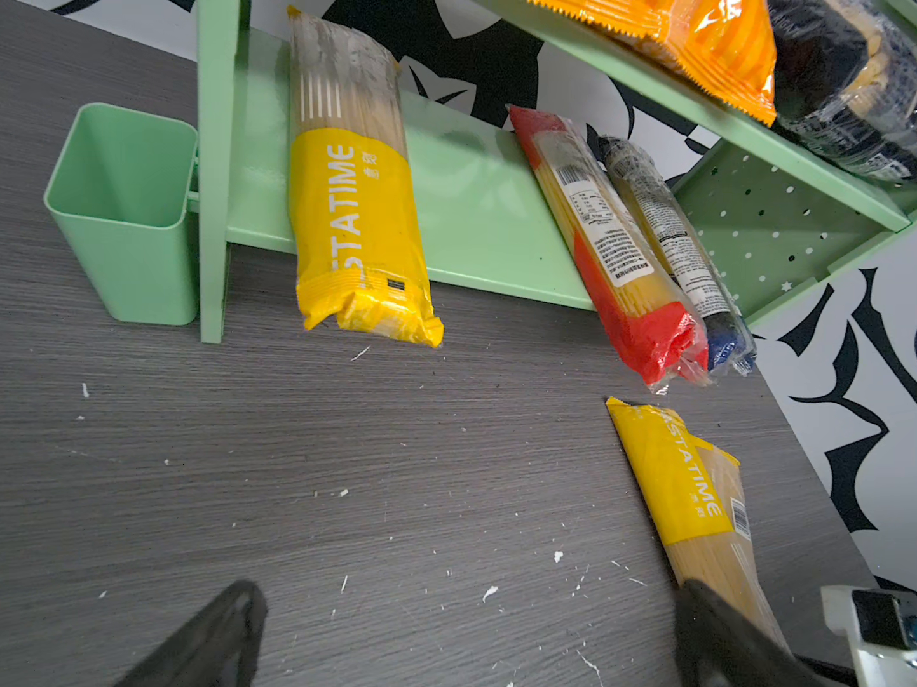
1. By how much should the gripper move forward to bring its tips level with the yellow spaghetti pack @ [365, 281]?
149 mm
2. What lateral offset separates the yellow spaghetti pack @ [365, 281] from the gripper's fingertips?
47 mm to the left
3. Along the gripper's own up/down axis, how far is the yellow spaghetti pack @ [365, 281] from the gripper's pointing line?
27 mm up
